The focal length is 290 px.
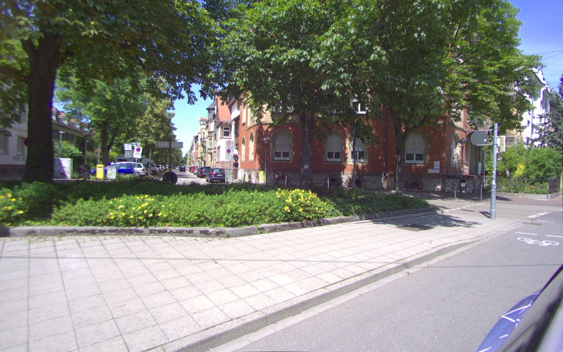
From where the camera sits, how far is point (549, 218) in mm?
11236

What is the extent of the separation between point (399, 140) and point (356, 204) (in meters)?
17.3

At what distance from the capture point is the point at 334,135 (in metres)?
25.1

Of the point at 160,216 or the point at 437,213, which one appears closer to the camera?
the point at 160,216

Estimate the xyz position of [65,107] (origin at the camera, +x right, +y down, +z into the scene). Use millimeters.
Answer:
(-28181, -8309, 38634)

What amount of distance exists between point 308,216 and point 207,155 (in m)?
70.0

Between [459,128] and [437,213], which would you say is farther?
[459,128]

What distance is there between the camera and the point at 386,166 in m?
23.9

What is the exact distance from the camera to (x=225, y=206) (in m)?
6.12

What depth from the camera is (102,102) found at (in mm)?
36874

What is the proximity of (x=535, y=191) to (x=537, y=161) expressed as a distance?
20.5ft

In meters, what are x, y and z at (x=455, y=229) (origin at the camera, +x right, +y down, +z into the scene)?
(5.01, 1.54, 8.19)

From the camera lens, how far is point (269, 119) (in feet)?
82.4

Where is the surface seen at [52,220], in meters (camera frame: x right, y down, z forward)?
(-4.32, 0.88, 5.58)

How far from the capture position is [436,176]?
893 inches

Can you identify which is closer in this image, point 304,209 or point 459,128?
point 304,209

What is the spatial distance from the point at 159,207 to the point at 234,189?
12.2 feet

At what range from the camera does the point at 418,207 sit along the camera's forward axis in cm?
1108

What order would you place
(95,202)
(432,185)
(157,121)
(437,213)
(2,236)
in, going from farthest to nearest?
(157,121) > (432,185) > (437,213) > (95,202) > (2,236)

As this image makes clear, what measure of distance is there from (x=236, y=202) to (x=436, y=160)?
20690mm

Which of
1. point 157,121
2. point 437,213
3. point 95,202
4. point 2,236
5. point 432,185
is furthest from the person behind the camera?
point 157,121

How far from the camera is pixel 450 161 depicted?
22416 millimetres

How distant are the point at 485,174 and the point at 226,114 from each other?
127 ft
